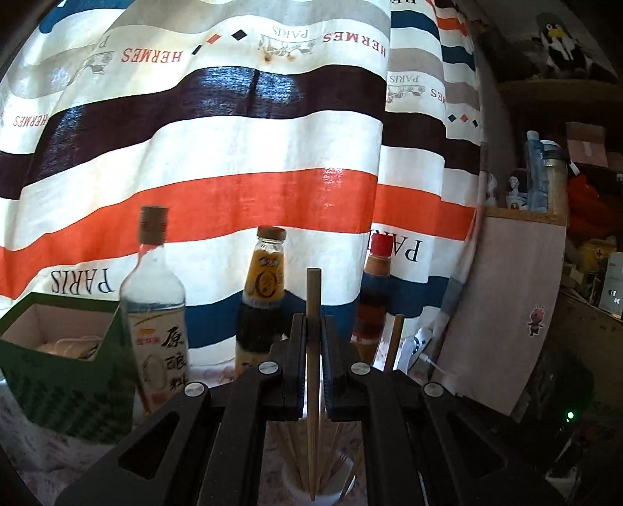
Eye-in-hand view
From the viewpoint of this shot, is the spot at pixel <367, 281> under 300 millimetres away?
No
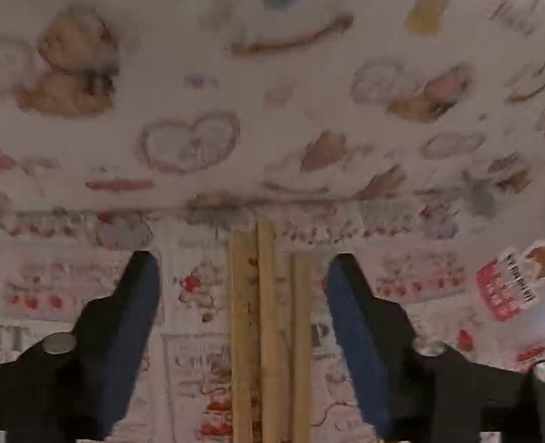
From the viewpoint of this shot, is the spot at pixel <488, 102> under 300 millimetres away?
Yes
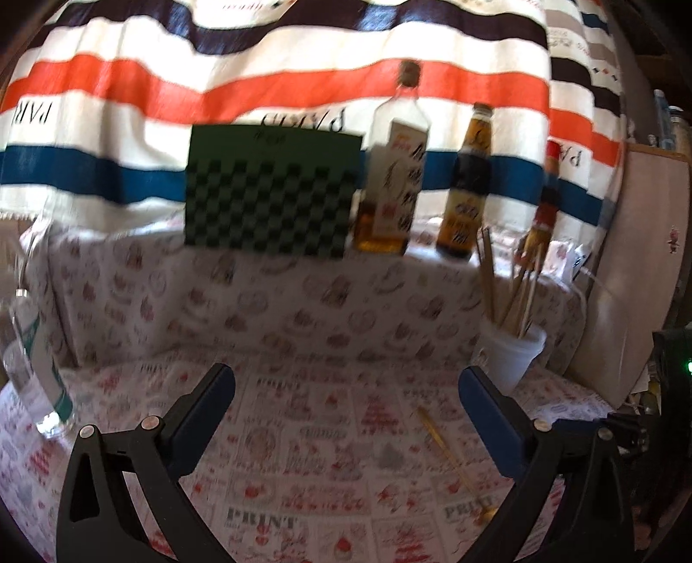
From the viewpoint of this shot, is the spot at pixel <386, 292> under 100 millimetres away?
No
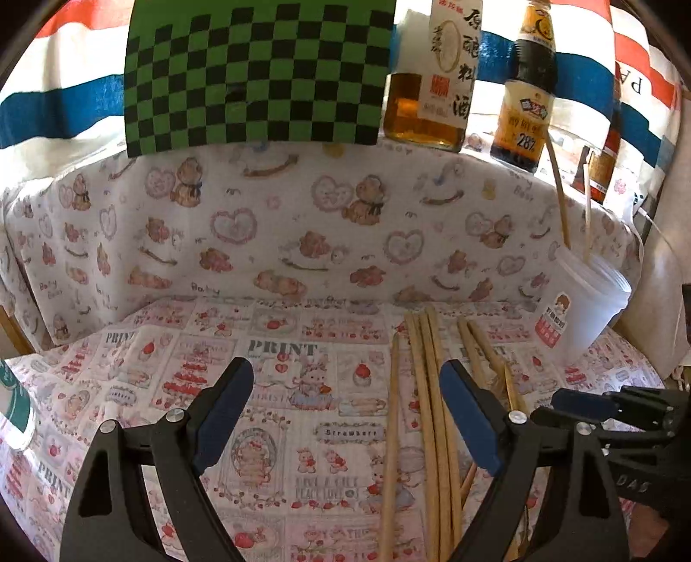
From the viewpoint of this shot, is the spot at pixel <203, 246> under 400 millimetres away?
Yes
